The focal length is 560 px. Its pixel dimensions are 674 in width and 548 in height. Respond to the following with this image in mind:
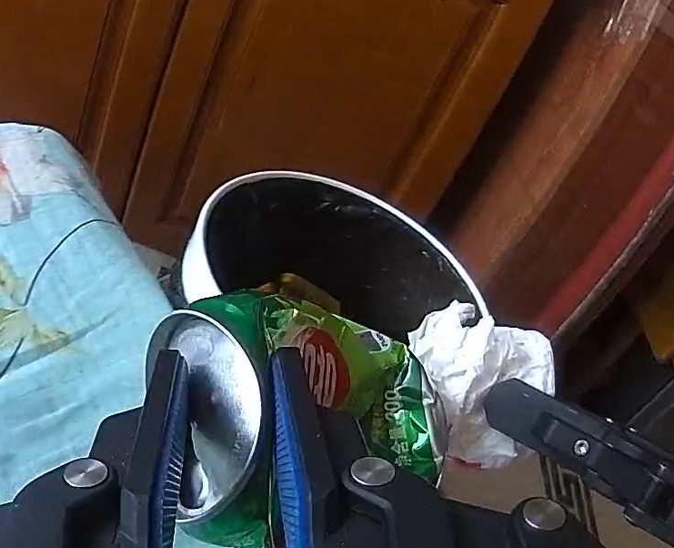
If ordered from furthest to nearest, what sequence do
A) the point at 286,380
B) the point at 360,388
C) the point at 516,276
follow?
the point at 516,276 → the point at 360,388 → the point at 286,380

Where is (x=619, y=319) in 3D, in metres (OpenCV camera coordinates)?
(0.652, 0.115, 1.174)

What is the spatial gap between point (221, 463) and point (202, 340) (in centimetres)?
2.9

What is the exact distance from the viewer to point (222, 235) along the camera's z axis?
35.1 centimetres

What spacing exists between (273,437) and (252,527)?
2.1cm

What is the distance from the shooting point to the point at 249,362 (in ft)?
0.391

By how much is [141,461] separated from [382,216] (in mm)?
359

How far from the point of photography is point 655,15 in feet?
1.855

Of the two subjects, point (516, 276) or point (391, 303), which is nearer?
point (391, 303)

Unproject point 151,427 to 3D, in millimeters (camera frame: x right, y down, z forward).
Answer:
(-31, 27, 91)

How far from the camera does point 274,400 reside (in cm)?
11.6

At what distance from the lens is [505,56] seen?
0.721 m

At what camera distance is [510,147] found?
0.857 m

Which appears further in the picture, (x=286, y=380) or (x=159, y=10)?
(x=159, y=10)

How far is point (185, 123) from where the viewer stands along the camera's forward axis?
789mm

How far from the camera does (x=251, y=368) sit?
11.8 centimetres

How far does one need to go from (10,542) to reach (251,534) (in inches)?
2.49

